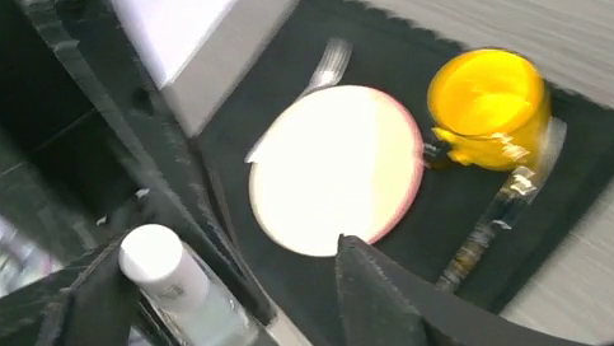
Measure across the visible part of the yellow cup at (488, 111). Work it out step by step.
Physical span ≈ 11.3 cm
Edges: (488, 48), (488, 168)
Span in pixels = 168 − 48 = 120 px
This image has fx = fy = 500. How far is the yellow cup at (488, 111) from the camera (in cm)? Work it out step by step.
Depth = focal length × physical span ÷ span in pixels = 500 × 11.3 ÷ 120 = 47.1 cm
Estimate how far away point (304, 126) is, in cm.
63.0
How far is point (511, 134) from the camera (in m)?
0.42
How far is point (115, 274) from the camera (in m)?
0.12
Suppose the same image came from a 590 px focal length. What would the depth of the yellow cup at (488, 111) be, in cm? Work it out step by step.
Depth = focal length × physical span ÷ span in pixels = 590 × 11.3 ÷ 120 = 55.6 cm
